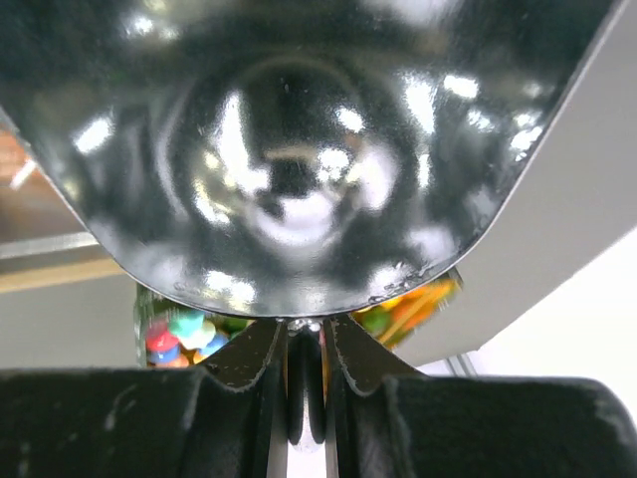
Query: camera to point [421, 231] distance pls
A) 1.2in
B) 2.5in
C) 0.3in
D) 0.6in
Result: B
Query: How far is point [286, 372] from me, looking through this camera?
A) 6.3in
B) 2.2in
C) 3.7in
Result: C
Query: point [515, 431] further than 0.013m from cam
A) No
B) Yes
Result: B
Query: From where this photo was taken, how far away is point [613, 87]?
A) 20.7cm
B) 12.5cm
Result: A
